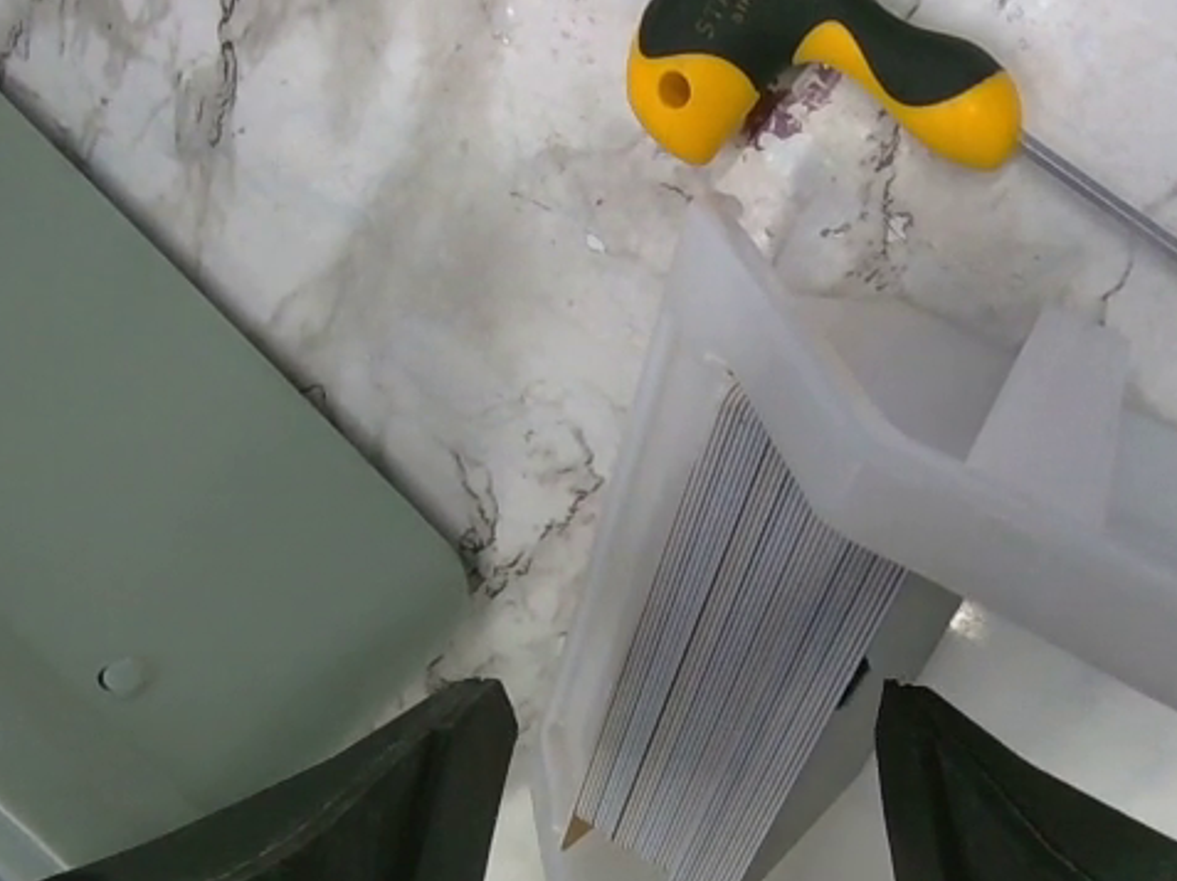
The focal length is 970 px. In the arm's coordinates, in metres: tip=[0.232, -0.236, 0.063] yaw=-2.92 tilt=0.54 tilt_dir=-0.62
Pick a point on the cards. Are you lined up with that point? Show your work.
Cards: pixel (731, 660)
Going straight down, the gripper lands at: (690, 707)
Offset right in the image ~ 0.010 m
Offset up in the image ~ 0.015 m
Image right, in the arm's axes = (cos(yaw), sin(yaw)) = (cos(-2.92), sin(-2.92)) = (-0.976, -0.220)
Image up, in the arm's axes = (-sin(yaw), cos(yaw)) = (0.220, -0.976)
Move = offset right * image right + offset up * image up = 0.010 * (-0.976, -0.220) + 0.015 * (0.220, -0.976) = (-0.006, -0.017) m
Goal = tip + move = (0.232, -0.236) + (-0.006, -0.017) = (0.226, -0.253) m
Length of the move = sqrt((-0.006)**2 + (-0.017)**2) = 0.018 m
Lined up (within 0.02 m)? 0.018 < 0.02, so yes
